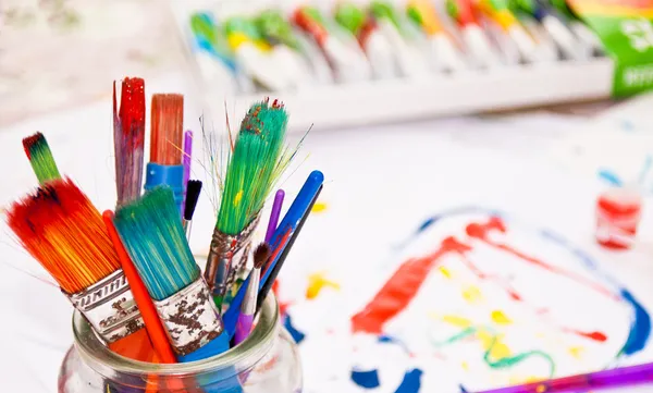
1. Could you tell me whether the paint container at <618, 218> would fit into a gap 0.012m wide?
no
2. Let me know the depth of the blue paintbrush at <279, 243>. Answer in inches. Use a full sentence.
The blue paintbrush at <279, 243> has a depth from the camera of 18.8in.
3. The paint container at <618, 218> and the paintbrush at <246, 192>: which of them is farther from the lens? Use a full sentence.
Of the paint container at <618, 218> and the paintbrush at <246, 192>, the one with the larger depth is the paint container.
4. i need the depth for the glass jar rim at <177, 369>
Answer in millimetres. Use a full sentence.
Along the camera's viewing axis, the glass jar rim at <177, 369> is 462mm out.
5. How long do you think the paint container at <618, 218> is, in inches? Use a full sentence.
The true length of the paint container at <618, 218>, not its pixel size, is 1.4in.
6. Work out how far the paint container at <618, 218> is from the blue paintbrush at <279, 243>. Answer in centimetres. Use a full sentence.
The paint container at <618, 218> and the blue paintbrush at <279, 243> are 27.6cm apart.
